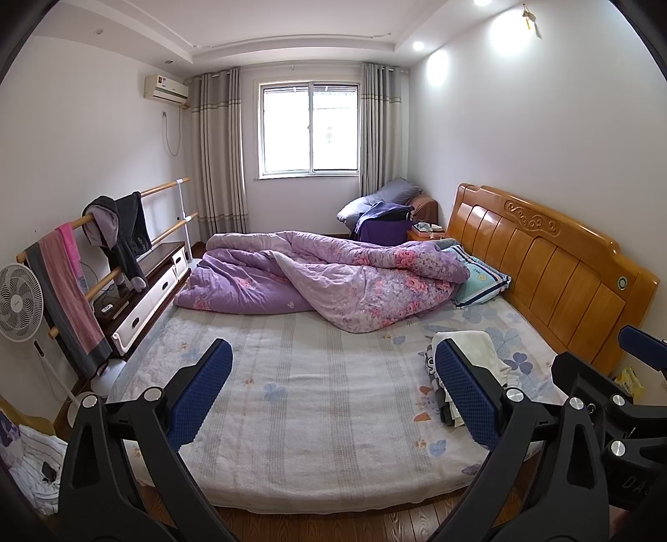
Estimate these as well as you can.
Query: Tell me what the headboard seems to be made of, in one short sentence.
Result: The headboard seems to be made of polished wood.
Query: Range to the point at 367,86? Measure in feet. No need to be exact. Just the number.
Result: 9
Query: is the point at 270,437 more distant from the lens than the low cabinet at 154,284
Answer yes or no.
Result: no
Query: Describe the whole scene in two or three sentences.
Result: A bedroom is seen through a wide-angle view, with a large unmade bed in the middle and a crumpled floral quilt on it. On the left are a white fan, a rack with clothes hung on it and a low cabinet, while a curtained window and a wall-mounted air conditioner are at the back. Dark gripper parts show in the foreground.
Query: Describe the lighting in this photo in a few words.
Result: Bright, with window daylight and ceiling spotlights.
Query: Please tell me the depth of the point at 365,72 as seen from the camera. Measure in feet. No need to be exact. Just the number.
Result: 8
